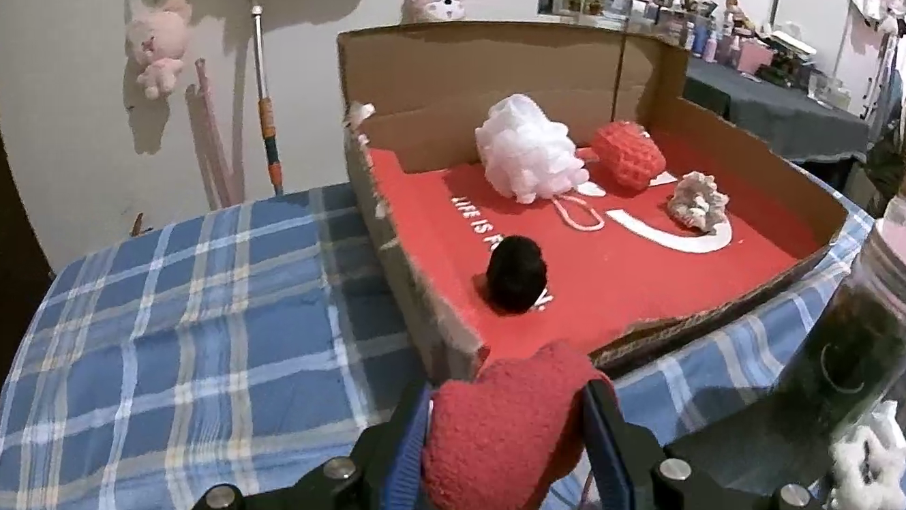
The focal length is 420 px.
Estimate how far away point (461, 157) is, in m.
0.381
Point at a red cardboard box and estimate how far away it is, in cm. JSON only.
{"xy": [710, 316], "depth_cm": 20.6}
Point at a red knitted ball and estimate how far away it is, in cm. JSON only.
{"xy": [628, 155], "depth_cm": 35.8}
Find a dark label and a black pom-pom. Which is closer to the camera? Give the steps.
Dark label: at (859, 343), depth ≈ 13.6 cm
Black pom-pom: at (517, 275), depth ≈ 23.0 cm
Depths: 13.6 < 23.0
Answer: dark label
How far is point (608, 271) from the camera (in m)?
0.280
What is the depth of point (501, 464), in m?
0.099
